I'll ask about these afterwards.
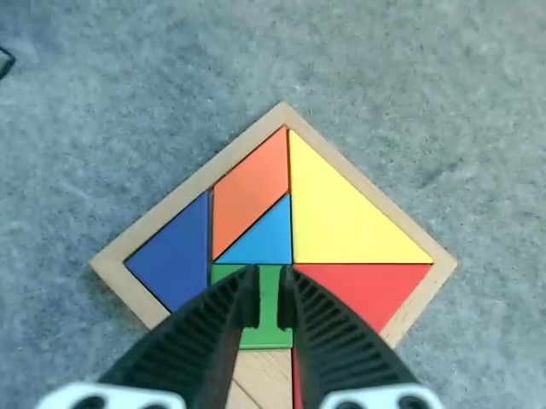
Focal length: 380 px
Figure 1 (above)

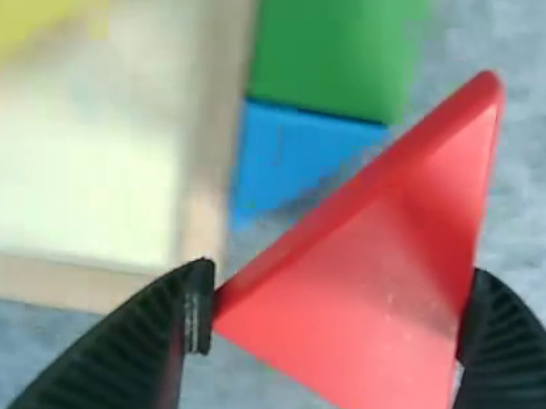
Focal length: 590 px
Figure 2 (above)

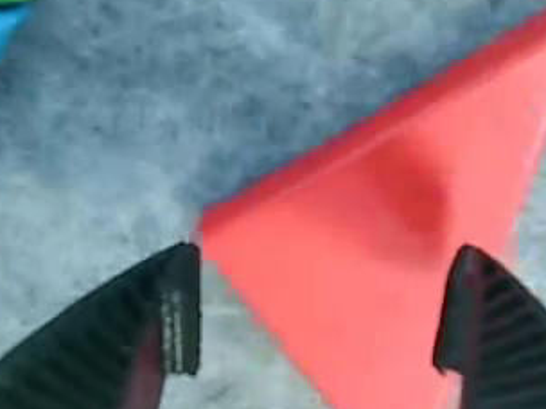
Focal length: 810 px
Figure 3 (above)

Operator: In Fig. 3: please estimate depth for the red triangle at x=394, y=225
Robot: 0.130 m
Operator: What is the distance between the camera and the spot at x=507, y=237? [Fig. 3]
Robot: 0.131 m
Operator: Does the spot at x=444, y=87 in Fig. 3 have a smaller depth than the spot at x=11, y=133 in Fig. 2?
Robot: yes
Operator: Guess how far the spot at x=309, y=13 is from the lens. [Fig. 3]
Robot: 0.119 m
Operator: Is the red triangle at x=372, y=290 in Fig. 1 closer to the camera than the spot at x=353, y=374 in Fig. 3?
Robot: no
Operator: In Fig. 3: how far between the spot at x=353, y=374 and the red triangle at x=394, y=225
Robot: 0.031 m
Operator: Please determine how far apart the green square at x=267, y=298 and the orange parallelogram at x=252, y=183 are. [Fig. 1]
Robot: 0.054 m
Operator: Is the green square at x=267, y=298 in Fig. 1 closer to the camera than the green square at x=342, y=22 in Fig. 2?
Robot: no
